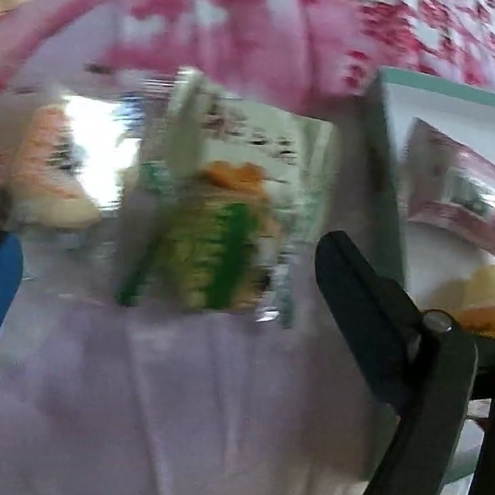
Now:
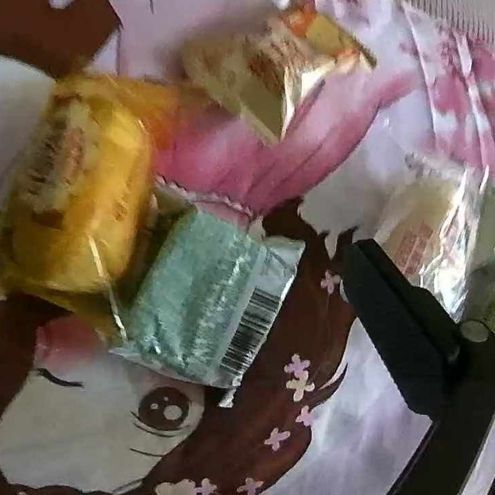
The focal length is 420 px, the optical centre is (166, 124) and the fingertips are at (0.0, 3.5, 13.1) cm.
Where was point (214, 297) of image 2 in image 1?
out of view
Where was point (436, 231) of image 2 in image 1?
[11, 157]
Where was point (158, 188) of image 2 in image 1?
out of view
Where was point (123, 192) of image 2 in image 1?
out of view
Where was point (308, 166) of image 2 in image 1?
out of view
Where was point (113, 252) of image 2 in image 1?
out of view
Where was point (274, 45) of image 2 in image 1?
out of view
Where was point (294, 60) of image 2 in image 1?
out of view
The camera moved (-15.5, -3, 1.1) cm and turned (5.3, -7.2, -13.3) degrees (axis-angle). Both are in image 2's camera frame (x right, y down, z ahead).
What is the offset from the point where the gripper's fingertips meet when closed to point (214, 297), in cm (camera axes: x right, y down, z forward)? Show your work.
In image 1: out of view, so can't triangulate
Depth by eye: about 13.9 cm
Right of the camera: about 1.7 cm
Down from the camera: about 6.1 cm
From the fingertips = (right, down, depth) - fingertips = (1.7, 6.1, 13.9) - (0.0, 3.5, 13.1) = (1.7, 2.6, 0.8) cm
Is that point where the fingertips would close? no
